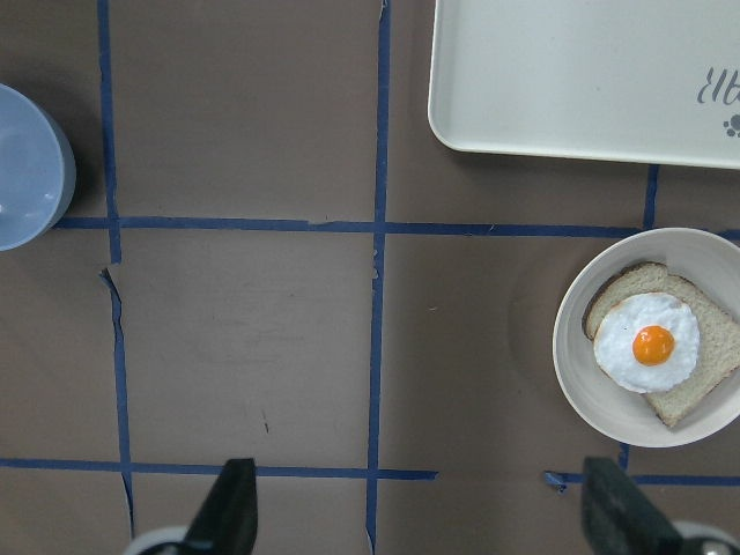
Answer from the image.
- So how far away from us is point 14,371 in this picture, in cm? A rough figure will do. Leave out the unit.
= 51
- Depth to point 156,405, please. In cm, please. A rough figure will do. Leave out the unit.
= 51
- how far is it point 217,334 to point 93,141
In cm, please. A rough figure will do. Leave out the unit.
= 20
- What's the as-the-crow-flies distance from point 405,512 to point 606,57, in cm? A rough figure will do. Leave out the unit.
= 46
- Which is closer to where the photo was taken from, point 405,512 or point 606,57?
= point 606,57
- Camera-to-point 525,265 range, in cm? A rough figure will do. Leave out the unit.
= 49
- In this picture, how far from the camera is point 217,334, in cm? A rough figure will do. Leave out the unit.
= 50
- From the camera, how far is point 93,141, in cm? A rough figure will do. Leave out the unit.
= 47
